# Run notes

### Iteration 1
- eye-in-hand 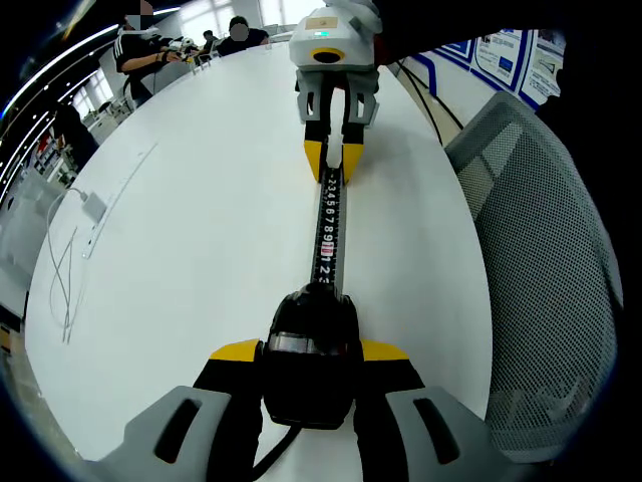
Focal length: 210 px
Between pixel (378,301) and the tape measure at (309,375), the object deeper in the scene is pixel (378,301).
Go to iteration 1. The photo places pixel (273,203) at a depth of 23.1 cm.

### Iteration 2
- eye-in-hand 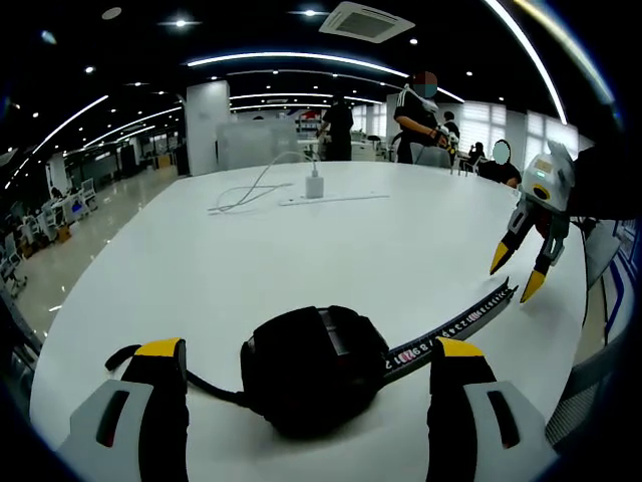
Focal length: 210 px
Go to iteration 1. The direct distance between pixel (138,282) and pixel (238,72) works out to 79.6 cm.
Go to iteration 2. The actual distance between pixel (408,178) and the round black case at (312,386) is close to 91.4 cm.
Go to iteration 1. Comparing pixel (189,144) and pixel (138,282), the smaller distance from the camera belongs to pixel (138,282).
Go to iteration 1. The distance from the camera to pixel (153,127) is 41.2 cm.
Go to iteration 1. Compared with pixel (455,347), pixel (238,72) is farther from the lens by 41.7 cm.
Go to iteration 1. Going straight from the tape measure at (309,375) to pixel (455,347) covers 15.5 cm.
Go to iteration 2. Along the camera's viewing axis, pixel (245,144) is 102.5 cm out.
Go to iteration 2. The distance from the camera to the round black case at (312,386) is 8.1 cm.
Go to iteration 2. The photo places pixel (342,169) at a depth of 91.4 cm.
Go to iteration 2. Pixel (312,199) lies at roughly 51.9 cm from the camera.
